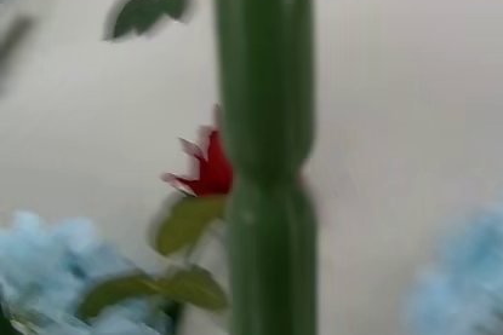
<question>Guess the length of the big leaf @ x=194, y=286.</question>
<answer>around 1.6 inches</answer>
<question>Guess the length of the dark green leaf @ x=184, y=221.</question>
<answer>around 2.0 inches</answer>
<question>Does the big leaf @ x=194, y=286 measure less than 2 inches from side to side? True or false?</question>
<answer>true</answer>
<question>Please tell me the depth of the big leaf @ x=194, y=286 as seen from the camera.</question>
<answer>around 12.0 inches</answer>
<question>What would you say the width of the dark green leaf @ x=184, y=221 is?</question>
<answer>around 1.1 inches</answer>
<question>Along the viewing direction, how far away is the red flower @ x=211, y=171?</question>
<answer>around 12.2 inches</answer>
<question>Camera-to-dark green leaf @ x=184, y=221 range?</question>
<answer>around 11.7 inches</answer>
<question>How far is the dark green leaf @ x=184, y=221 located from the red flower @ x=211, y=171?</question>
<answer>around 1.5 inches</answer>
